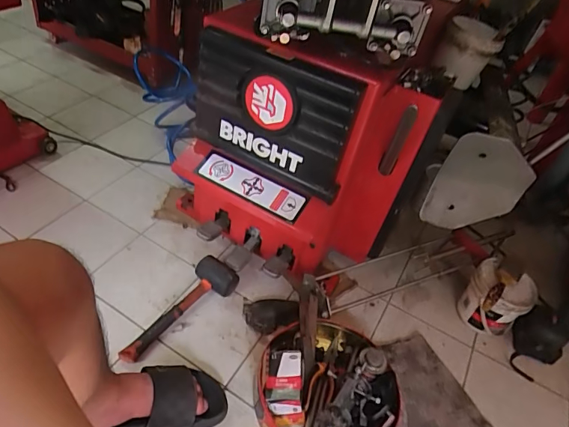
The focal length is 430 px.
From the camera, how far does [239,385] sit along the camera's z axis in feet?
2.664

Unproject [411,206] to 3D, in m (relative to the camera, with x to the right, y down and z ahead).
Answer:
(0.335, -0.019, 1.183)

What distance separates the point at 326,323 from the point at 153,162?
26.95 inches

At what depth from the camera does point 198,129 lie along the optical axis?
898 millimetres

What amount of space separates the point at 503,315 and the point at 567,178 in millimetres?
502

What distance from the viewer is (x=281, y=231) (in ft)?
3.188

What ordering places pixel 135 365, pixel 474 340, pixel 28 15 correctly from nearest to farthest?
pixel 135 365 → pixel 474 340 → pixel 28 15

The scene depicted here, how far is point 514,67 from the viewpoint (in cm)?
145.8

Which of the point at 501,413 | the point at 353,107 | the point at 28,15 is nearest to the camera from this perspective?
the point at 353,107

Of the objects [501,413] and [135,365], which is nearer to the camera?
[135,365]

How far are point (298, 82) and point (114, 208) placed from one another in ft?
2.025

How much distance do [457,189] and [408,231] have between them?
31.5 cm

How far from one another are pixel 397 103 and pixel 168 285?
591 mm

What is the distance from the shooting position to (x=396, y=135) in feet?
2.585

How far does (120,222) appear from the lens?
1.043 meters

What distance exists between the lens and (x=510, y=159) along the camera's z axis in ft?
2.795

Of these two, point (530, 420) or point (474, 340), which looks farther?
point (474, 340)

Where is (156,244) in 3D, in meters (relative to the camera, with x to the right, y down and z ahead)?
(-0.314, 0.076, 1.012)

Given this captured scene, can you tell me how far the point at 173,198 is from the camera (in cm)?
110.3

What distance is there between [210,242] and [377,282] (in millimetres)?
421

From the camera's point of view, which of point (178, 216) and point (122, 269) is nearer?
point (122, 269)

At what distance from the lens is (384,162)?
2.848ft

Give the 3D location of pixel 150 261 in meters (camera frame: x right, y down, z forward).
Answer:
(-0.315, 0.113, 0.968)
